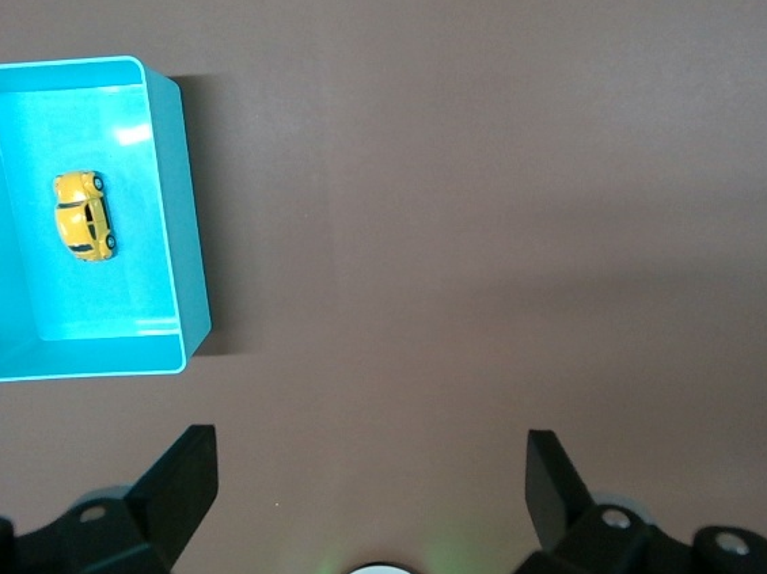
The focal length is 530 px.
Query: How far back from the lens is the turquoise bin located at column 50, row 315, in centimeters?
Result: Approximately 65.1 centimeters.
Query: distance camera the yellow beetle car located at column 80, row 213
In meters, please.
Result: Approximately 0.592 meters.
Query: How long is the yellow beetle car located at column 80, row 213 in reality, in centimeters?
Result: Approximately 10.4 centimeters.
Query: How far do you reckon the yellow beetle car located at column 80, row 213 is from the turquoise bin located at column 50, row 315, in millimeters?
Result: Approximately 155 millimeters.
